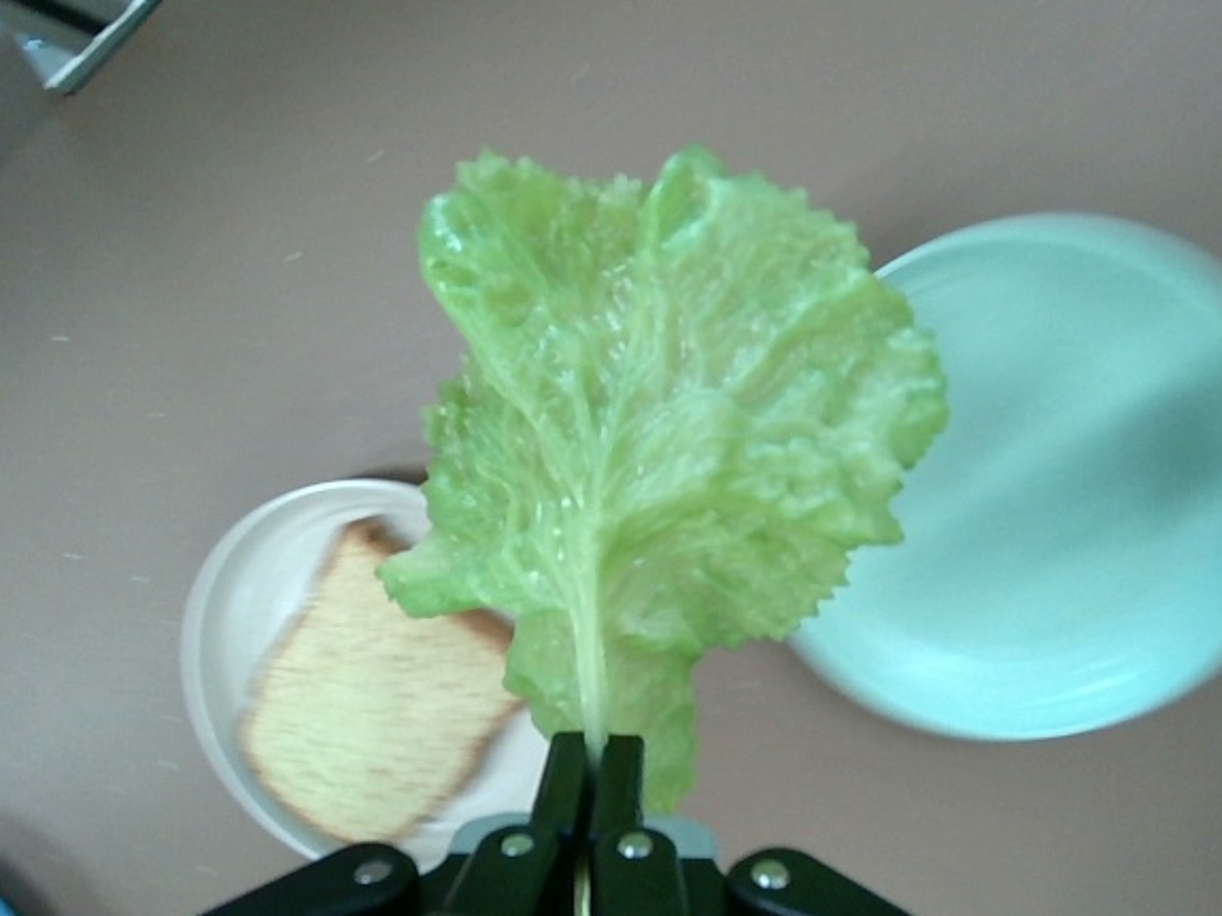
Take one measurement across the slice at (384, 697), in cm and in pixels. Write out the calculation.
Actual span ≈ 10.9 cm
Opposite edges: (285, 633), (481, 761)
Span in pixels = √((481 - 285)² + (761 - 633)²) = 234 px
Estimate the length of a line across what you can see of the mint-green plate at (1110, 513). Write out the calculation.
Actual span ≈ 20.3 cm
Opposite edges: (1019, 737), (1139, 226)
Span in pixels = √((1139 - 1019)² + (737 - 226)²) = 525 px
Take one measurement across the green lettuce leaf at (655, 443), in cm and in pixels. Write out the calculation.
Actual span ≈ 10.0 cm
Opposite edges: (422, 247), (830, 590)
Span in pixels = √((830 - 422)² + (590 - 247)²) = 533 px
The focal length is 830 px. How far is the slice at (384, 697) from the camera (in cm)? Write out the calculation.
Distance from the camera = focal length · actual span / span in pixels = 830 · 10.9 / 234 = 38.7 cm
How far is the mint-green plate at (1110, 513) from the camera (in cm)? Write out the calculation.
Distance from the camera = focal length · actual span / span in pixels = 830 · 20.3 / 525 = 32.1 cm
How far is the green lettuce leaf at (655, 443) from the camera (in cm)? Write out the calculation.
Distance from the camera = focal length · actual span / span in pixels = 830 · 10.0 / 533 = 15.6 cm
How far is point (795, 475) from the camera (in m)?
0.153
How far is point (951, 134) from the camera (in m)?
0.316
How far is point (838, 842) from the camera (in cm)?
37.4
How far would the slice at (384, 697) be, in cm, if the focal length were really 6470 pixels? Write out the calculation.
Distance from the camera = focal length · actual span / span in pixels = 6470 · 10.9 / 234 = 301.4 cm
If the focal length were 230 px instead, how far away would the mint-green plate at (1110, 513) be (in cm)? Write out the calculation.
Distance from the camera = focal length · actual span / span in pixels = 230 · 20.3 / 525 = 8.9 cm
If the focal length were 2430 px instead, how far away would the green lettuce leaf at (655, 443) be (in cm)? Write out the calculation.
Distance from the camera = focal length · actual span / span in pixels = 2430 · 10.0 / 533 = 45.6 cm
